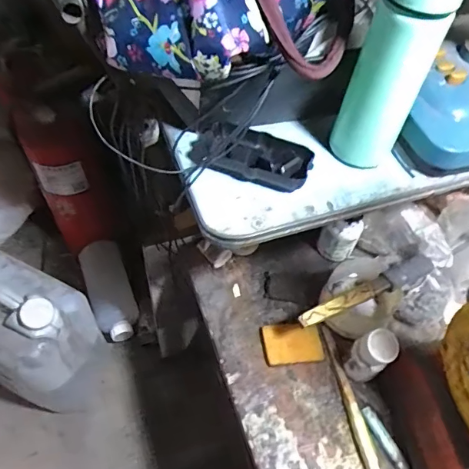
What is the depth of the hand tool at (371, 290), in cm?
53.4
